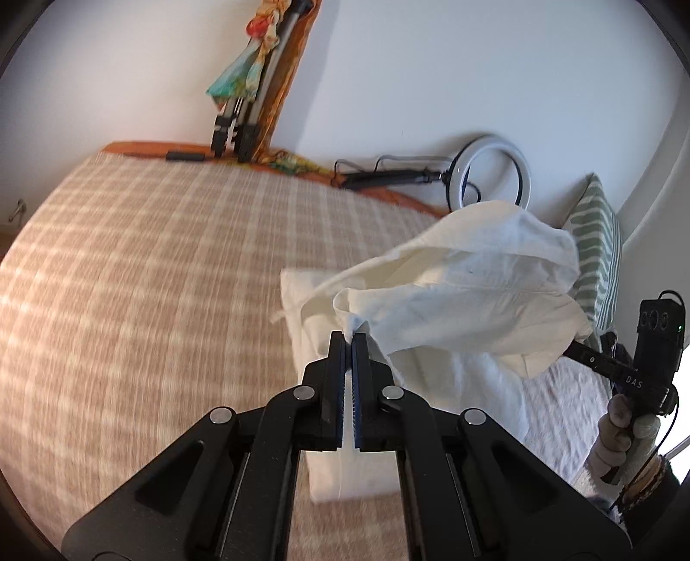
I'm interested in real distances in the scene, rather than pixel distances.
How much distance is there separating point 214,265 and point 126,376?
135mm

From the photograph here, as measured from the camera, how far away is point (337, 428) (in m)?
0.069

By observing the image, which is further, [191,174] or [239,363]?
[191,174]

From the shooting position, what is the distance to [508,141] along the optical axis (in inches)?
18.69

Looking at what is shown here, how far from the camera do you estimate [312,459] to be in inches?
5.78

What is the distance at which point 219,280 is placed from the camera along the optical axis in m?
0.230

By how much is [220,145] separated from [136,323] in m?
0.329

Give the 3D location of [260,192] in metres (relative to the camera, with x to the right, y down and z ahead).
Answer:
(-0.120, -0.120, 0.354)

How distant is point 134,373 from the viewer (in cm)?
14.0

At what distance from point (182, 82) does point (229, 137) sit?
14.7cm

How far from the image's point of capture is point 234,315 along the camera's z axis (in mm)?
212

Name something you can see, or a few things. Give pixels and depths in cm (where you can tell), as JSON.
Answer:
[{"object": "white garment", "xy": [453, 293]}, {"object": "checked bedspread", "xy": [151, 267], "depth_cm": 20.5}]

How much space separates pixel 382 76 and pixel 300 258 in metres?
0.358

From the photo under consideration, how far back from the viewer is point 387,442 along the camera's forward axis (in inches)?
2.60

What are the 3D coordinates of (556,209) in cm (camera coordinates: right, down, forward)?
(68.8, -22.6, 66.8)

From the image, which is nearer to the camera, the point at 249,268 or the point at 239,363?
the point at 239,363

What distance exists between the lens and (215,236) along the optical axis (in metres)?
0.264

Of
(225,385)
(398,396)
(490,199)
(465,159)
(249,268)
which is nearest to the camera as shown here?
(398,396)
